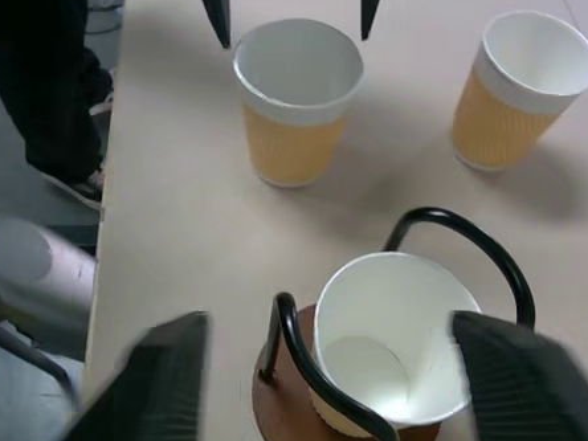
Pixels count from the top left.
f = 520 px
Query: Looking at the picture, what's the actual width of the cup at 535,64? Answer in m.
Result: Probably around 0.063 meters.
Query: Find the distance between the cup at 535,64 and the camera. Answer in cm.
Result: Estimated at 34.0 centimeters.
